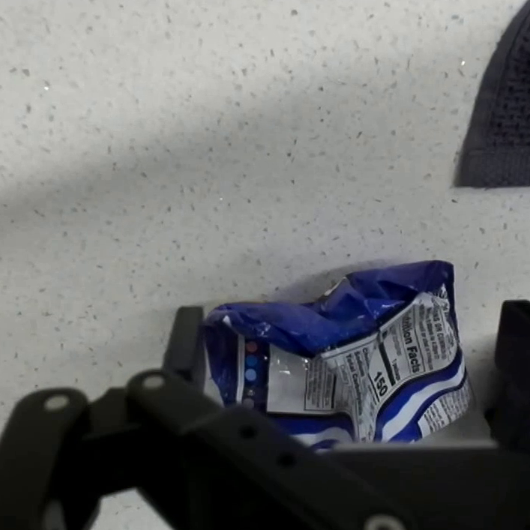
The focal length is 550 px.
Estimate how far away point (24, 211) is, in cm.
24.5
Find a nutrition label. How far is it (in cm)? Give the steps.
Pixel: (405, 357)
Endpoints: (346, 397), (455, 331)
Size in the image = √((455 - 346)² + (397 - 331)²) = 127 px
True size ≈ 5.7 cm
Depth = focal length · true size / size in the image = 550 · 5.7 / 127 = 24.7 cm
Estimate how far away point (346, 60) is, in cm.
22.6
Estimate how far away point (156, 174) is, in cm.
24.1
